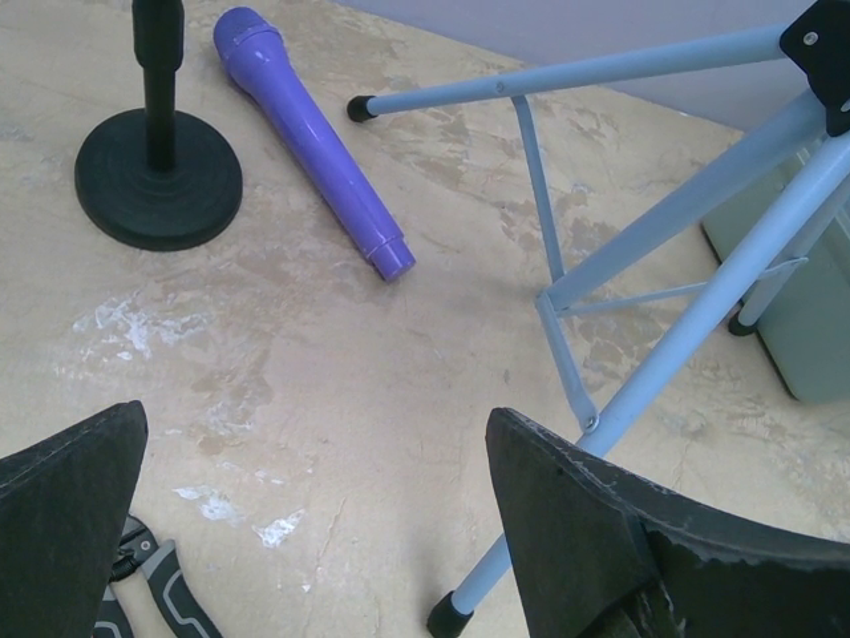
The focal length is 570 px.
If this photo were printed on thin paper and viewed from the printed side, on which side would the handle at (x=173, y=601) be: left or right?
Left
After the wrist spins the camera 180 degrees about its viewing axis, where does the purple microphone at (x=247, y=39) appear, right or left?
Right
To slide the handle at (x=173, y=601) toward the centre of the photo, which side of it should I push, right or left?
Left
